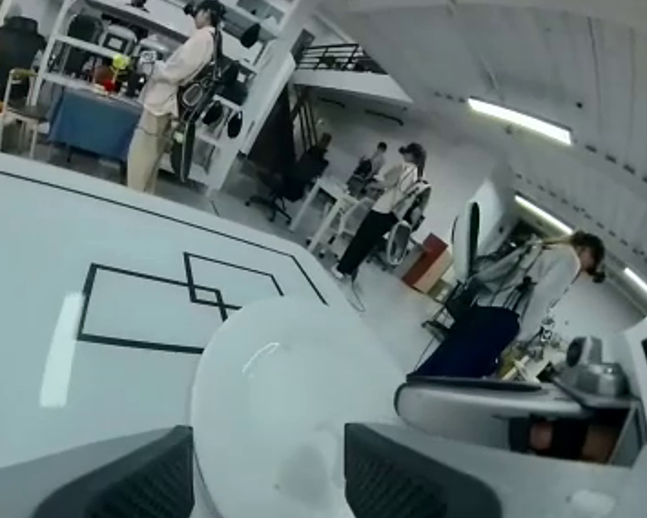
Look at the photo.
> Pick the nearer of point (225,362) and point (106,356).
Point (106,356).
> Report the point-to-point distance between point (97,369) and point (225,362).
6.7 centimeters.
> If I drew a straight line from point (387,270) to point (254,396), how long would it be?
483.9 centimeters.
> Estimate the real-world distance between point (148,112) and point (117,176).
93.5 centimeters.
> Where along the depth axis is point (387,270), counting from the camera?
483.1 centimeters.
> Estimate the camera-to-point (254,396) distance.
13.2 centimeters.
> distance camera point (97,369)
9.2 centimeters.
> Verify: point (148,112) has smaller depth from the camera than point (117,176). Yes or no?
Yes.
